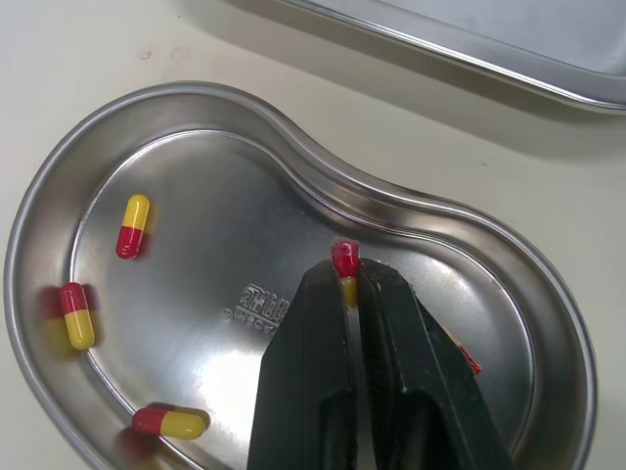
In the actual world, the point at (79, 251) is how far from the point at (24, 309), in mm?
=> 24 millimetres.
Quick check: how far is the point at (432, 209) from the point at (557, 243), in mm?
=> 52 millimetres.
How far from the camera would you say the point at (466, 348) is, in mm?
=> 116 millimetres.
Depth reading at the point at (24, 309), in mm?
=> 117 millimetres.
